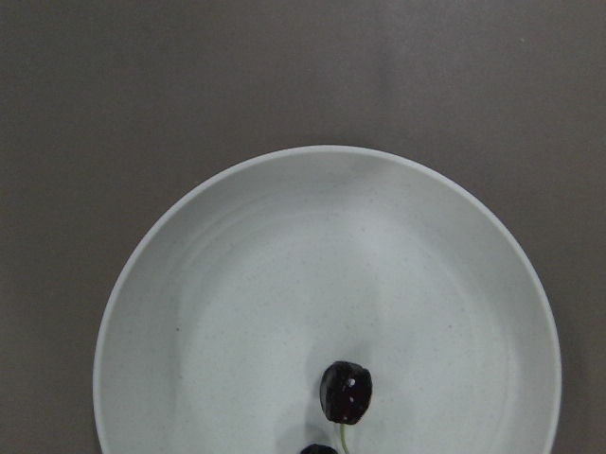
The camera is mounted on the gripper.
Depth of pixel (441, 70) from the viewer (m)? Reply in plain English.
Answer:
Its depth is about 0.239 m.
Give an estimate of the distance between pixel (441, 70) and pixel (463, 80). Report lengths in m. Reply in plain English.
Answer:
Approximately 0.013 m.
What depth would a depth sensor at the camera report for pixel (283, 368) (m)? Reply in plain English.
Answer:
Roughly 0.228 m.
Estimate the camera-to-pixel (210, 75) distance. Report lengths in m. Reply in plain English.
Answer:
0.237 m.
